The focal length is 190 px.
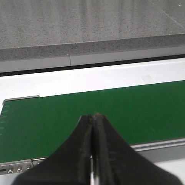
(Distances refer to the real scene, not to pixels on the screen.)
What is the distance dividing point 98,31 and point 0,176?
47.7 centimetres

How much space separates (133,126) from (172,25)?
0.451m

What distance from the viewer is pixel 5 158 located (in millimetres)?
318

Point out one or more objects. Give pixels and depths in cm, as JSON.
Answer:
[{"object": "metal end plate", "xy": [5, 169], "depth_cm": 31.3}]

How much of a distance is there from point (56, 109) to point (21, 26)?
1.373ft

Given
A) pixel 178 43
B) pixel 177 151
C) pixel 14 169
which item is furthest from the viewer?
pixel 178 43

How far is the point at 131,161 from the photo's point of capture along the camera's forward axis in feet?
0.219

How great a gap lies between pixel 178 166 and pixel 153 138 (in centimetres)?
8.9

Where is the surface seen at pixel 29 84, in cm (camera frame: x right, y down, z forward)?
(-18.8, -2.3, 56.8)

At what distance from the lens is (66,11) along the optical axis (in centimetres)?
77.4

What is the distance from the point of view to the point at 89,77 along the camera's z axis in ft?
1.935

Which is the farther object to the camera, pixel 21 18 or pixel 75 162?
pixel 21 18

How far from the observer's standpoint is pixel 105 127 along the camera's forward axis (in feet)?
0.312

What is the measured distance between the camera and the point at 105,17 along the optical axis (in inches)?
28.18

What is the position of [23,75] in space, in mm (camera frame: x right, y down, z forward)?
(-222, -55, 606)

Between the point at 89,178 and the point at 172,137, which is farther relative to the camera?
the point at 172,137

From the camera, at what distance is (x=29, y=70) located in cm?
61.5

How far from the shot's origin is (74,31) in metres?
0.619
